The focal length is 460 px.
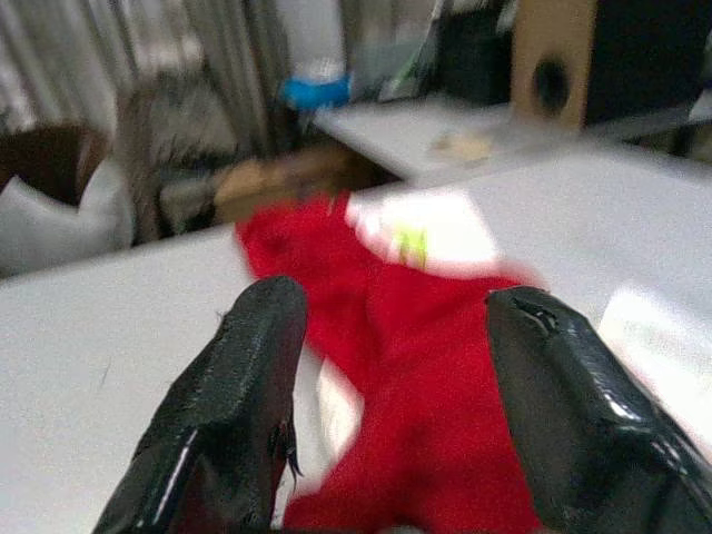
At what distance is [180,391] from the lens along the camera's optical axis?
6.5cm

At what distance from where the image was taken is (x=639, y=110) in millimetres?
827

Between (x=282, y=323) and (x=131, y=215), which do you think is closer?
(x=282, y=323)

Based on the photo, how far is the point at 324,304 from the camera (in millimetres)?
404

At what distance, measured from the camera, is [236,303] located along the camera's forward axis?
8.5 cm

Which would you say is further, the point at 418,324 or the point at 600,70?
the point at 600,70

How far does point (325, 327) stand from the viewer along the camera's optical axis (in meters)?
0.38

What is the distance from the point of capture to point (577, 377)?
0.212 ft

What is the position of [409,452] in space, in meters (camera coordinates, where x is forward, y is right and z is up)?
(0.199, 0.022, -0.081)

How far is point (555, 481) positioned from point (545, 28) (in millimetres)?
954

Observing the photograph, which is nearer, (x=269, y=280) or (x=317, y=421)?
(x=269, y=280)

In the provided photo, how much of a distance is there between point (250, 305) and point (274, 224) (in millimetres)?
498

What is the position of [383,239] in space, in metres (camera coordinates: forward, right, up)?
(0.523, 0.027, 0.033)

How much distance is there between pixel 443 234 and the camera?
526 mm

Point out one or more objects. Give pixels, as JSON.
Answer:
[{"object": "red garment", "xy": [423, 367]}]

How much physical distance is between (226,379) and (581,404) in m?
0.05

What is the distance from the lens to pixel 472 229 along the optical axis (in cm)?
53.4
